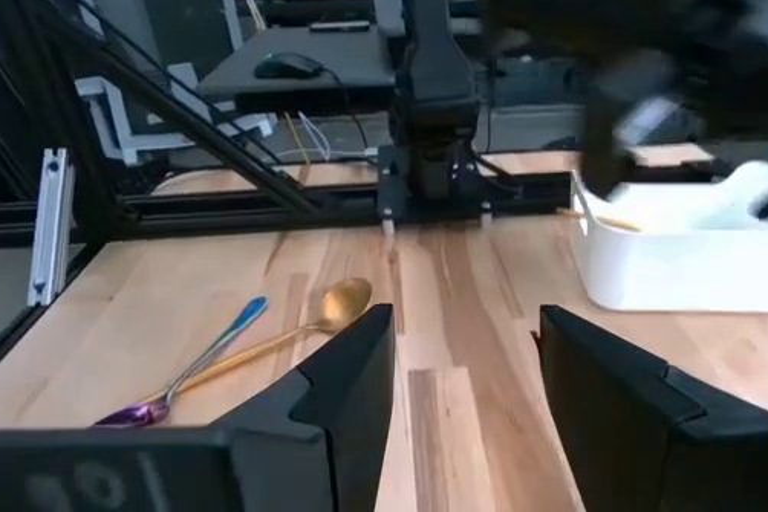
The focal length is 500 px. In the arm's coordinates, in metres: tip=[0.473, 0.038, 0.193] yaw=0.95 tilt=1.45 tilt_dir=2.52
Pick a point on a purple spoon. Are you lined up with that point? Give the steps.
Purple spoon: at (143, 414)
Going straight down, the gripper lands: below the image
Offset right in the image: about -0.197 m
Offset up in the image: about 0.140 m
Image right, in the arm's axes = (cos(yaw), sin(yaw)) = (cos(0.95), sin(0.95)) = (0.582, 0.813)
Image up, in the arm's axes = (-sin(yaw), cos(yaw)) = (-0.813, 0.582)
Move = offset right * image right + offset up * image up = -0.197 * (0.582, 0.813) + 0.140 * (-0.813, 0.582) = (-0.228, -0.079) m
Target = tip + move = (0.473, 0.038) + (-0.228, -0.079) = (0.245, -0.041) m
Distance to move = sqrt((-0.228)^2 + (-0.079)^2) = 0.241 m
Lined up (within 0.02 m)? 0.241 >= 0.02, so no
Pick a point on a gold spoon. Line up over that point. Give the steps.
Gold spoon: at (346, 298)
Going straight down, the gripper lands: below the image
Offset right in the image: about -0.079 m
Offset up in the image: about 0.248 m
Image right, in the arm's axes = (cos(yaw), sin(yaw)) = (cos(0.95), sin(0.95)) = (0.582, 0.813)
Image up, in the arm's axes = (-sin(yaw), cos(yaw)) = (-0.813, 0.582)
Move = offset right * image right + offset up * image up = -0.079 * (0.582, 0.813) + 0.248 * (-0.813, 0.582) = (-0.248, 0.080) m
Target = tip + move = (0.473, 0.038) + (-0.248, 0.080) = (0.225, 0.118) m
Distance to move = sqrt((-0.248)^2 + 0.080^2) = 0.261 m
Lined up to begin with (within 0.02 m)? 0.261 >= 0.02, so no
